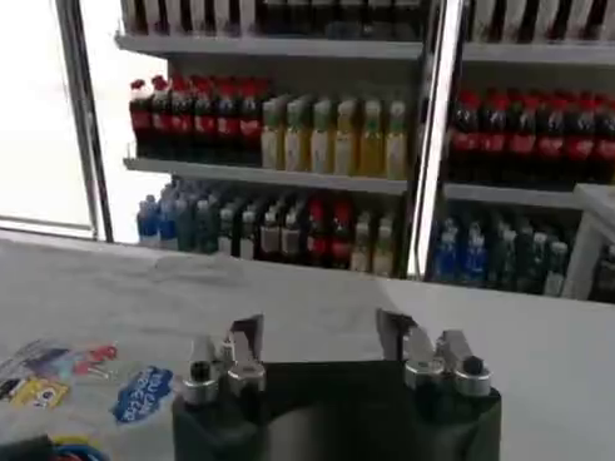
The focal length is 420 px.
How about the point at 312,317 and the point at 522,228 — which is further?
the point at 522,228

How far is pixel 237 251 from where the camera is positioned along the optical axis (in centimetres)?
135.7

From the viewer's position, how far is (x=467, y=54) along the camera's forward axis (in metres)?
0.995

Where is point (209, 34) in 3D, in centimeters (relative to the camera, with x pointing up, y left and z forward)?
(56.3, 28.0, 120.2)

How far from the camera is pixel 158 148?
1.328 meters

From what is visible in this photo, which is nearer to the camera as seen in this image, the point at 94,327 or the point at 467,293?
the point at 94,327

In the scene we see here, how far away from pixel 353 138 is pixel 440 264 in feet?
1.426

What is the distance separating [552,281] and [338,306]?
986 millimetres

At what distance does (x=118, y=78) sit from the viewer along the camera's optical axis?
6.324ft

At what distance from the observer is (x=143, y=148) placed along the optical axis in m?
1.338

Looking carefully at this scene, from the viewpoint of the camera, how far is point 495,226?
1213 mm

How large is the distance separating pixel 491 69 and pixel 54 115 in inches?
79.35

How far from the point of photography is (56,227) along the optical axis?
231.7 cm

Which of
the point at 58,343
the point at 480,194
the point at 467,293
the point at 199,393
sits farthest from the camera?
the point at 480,194

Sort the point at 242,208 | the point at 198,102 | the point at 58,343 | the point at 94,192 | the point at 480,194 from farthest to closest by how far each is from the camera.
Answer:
1. the point at 94,192
2. the point at 242,208
3. the point at 198,102
4. the point at 480,194
5. the point at 58,343

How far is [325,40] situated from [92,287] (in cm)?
91.9

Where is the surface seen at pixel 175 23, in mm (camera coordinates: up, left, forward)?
(597, 379, 1205)

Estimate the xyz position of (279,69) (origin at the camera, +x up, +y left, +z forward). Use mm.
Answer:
(560, 95, 1458)

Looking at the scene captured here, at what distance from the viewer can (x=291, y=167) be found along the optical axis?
1228mm

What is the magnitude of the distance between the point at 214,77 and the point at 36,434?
1.362 meters

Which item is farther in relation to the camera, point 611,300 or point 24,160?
point 24,160

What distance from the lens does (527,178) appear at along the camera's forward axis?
3.636ft

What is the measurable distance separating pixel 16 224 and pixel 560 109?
8.712 feet
